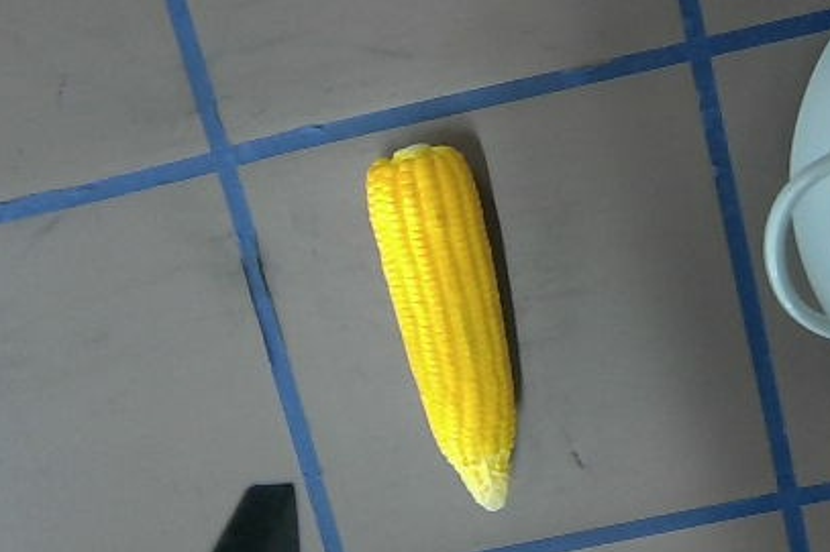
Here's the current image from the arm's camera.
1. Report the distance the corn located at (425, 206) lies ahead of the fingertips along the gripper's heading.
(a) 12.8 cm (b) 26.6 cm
b
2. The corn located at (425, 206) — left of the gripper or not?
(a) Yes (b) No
a
